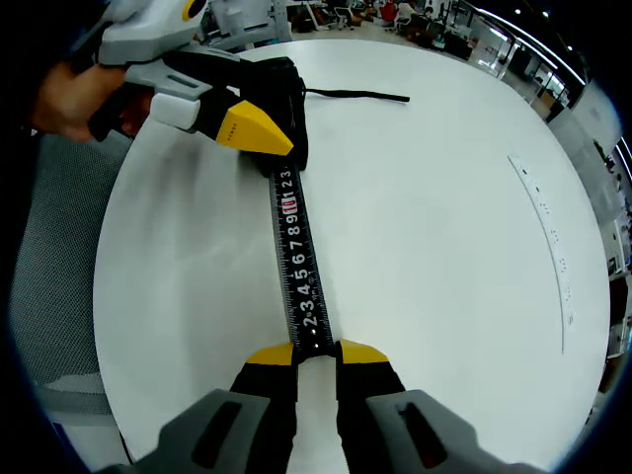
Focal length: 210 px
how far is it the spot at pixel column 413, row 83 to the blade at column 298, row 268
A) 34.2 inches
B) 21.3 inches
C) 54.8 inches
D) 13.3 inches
D) 13.3 inches
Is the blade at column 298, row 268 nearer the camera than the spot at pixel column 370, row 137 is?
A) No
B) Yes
B) Yes
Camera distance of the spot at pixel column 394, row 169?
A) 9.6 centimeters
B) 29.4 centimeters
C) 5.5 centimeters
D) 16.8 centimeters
D) 16.8 centimeters
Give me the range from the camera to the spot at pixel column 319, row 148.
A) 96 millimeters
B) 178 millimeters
B) 178 millimeters
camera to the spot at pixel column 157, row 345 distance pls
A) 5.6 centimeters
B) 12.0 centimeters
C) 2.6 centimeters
B) 12.0 centimeters
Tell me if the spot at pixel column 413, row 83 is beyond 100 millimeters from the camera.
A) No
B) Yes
B) Yes
